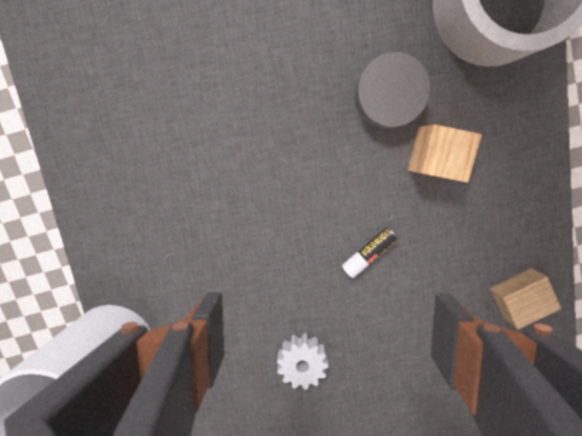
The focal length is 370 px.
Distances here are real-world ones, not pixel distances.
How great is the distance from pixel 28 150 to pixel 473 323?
349mm

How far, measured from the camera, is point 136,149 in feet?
1.006

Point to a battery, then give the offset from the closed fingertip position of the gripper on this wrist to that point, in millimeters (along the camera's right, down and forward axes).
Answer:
[370, 252], offset (52, -13, 161)

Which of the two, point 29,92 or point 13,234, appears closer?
point 29,92

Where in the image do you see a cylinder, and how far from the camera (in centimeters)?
(392,90), 26.8 centimeters

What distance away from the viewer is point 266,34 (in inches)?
11.29

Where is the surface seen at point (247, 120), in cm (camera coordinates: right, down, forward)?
(-3.5, -7.9, 29.9)

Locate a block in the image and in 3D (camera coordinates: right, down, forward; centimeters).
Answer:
[525, 298], at (19.3, 6.6, 29.7)

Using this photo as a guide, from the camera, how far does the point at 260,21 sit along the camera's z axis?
285 mm

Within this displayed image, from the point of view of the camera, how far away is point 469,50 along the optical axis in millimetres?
265

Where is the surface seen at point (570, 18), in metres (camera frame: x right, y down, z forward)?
(0.182, -0.130, 0.234)

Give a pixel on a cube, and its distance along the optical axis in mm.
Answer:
(444, 151), 265 mm

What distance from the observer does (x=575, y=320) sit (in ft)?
1.061

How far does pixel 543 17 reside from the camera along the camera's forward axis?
10.75 inches

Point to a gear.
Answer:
(302,368)

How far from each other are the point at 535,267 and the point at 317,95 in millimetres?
240

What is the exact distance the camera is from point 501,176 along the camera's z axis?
11.87 inches

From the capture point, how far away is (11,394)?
266 millimetres

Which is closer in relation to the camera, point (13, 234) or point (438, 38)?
point (438, 38)

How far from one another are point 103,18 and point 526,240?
0.390 m

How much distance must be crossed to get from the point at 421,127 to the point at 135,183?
239mm
